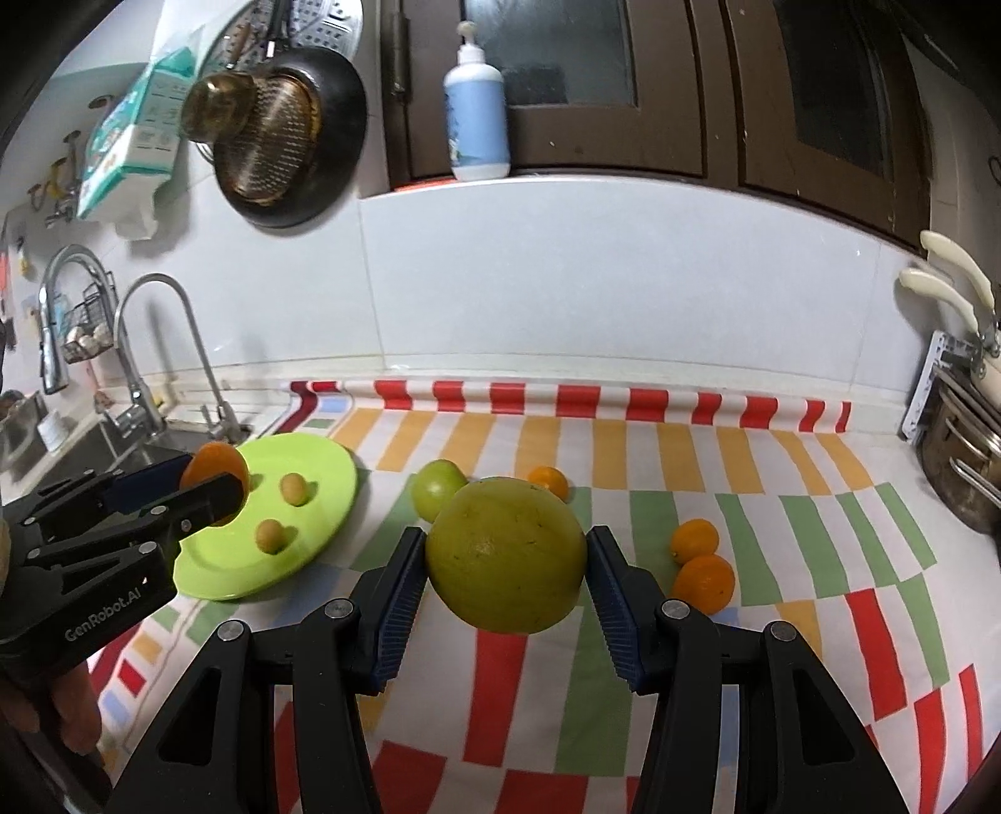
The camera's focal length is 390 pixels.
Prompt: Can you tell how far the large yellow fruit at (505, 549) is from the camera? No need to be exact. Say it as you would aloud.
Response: Ten centimetres

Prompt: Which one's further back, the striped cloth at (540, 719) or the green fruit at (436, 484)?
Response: The green fruit

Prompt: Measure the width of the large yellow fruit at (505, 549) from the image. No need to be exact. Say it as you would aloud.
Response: Five centimetres

